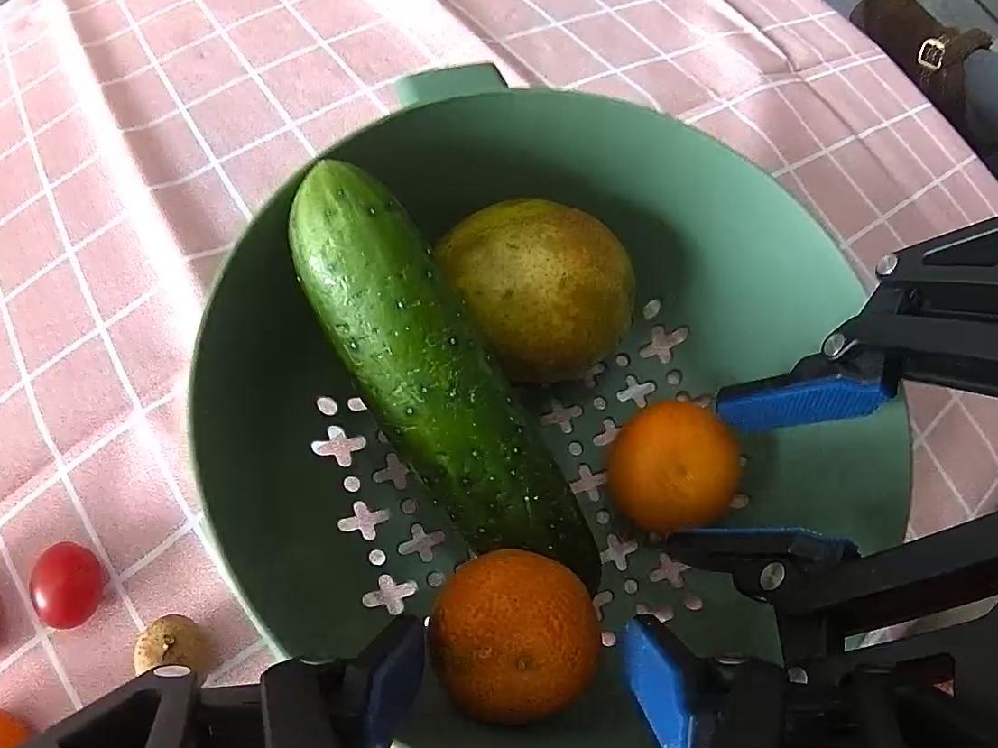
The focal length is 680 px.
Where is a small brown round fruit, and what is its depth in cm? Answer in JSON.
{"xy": [166, 645], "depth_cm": 17.2}
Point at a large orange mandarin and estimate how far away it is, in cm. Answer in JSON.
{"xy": [513, 636], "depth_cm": 15.4}
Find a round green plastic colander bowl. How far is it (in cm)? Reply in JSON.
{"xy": [744, 164], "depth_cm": 18.2}
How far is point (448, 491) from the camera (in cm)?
17.5
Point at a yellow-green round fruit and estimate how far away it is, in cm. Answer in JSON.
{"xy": [536, 289], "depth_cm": 18.0}
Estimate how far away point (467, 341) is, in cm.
16.5
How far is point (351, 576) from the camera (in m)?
0.198
